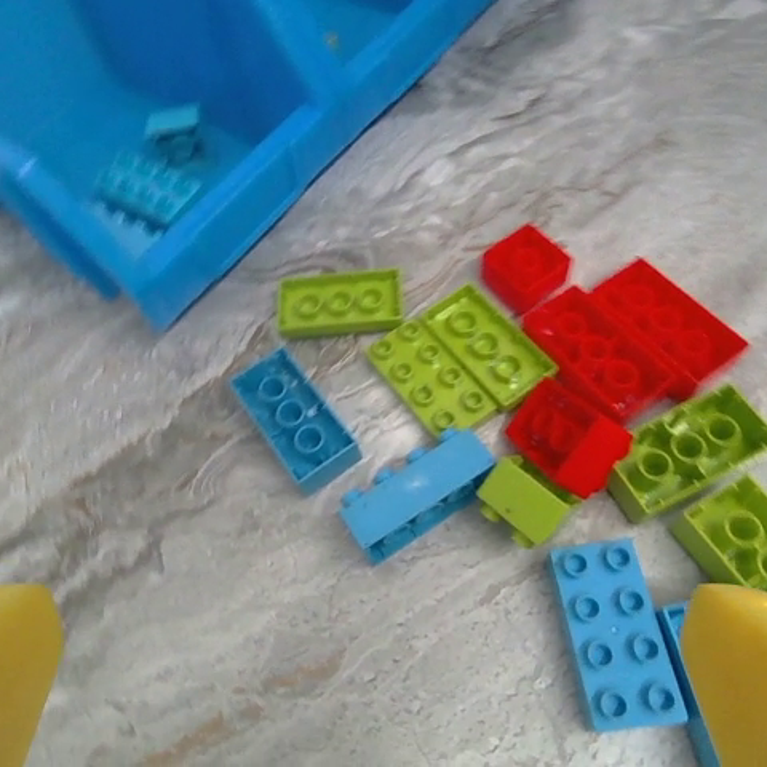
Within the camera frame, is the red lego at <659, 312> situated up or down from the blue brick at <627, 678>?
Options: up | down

up

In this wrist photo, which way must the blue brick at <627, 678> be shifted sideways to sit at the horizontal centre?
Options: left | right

left

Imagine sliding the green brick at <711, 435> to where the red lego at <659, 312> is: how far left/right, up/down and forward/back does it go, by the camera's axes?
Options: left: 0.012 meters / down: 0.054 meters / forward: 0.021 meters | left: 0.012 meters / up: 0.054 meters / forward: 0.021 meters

left: 0.012 meters / up: 0.054 meters / forward: 0.021 meters

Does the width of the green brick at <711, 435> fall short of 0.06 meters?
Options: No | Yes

Yes

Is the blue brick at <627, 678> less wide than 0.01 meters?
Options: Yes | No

No

